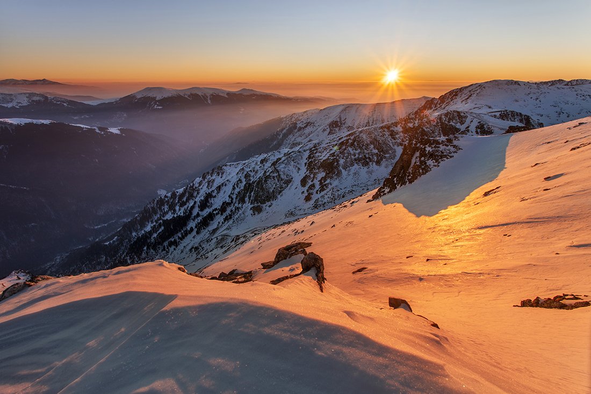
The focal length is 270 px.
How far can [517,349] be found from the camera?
7105 mm

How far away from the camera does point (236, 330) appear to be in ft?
15.7

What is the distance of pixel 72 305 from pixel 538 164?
103ft

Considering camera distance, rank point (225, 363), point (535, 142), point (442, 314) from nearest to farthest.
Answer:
point (225, 363)
point (442, 314)
point (535, 142)

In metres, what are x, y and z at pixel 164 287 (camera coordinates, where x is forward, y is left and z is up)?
(7.87, 3.83, -2.65)

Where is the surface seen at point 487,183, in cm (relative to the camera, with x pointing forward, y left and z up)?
(2533, -1805, 126)

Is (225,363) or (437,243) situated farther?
(437,243)

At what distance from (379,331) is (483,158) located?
39168mm

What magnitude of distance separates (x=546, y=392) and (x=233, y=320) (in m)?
5.94

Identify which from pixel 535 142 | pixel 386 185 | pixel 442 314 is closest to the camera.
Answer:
pixel 442 314

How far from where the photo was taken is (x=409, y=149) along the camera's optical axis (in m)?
48.2

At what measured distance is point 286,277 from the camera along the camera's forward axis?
550 inches

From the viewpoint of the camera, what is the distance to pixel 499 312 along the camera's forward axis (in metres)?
9.18

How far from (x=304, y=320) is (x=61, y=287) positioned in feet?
36.1

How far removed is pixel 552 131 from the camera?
1297 inches

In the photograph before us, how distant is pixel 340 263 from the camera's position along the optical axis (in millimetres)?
18875

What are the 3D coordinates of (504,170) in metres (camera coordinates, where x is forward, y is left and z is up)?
(27.28, -21.18, 2.66)

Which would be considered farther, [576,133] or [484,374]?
[576,133]

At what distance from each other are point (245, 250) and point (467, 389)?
152 ft

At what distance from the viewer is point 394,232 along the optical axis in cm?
2233

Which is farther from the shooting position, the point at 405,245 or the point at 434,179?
the point at 434,179

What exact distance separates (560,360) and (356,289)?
8.06 metres

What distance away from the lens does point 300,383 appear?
12.3 feet
